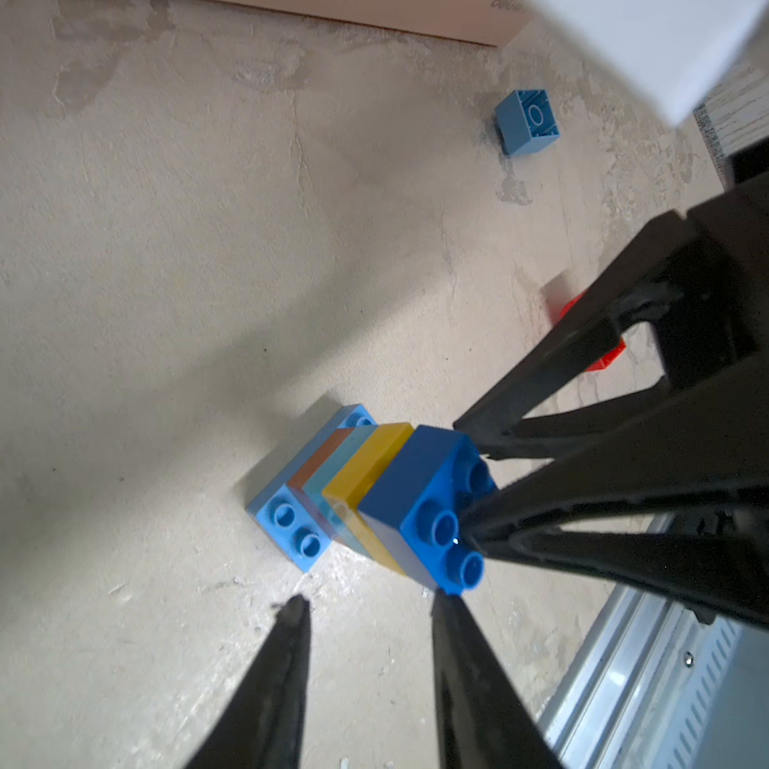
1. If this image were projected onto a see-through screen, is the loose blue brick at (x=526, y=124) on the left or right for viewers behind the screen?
Left.
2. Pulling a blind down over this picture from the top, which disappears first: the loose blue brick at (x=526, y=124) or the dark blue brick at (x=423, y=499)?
The loose blue brick.
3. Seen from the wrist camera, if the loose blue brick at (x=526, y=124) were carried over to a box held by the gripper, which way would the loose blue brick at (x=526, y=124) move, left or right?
Left.
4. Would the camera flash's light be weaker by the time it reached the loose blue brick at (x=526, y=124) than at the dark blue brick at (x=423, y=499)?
Yes.
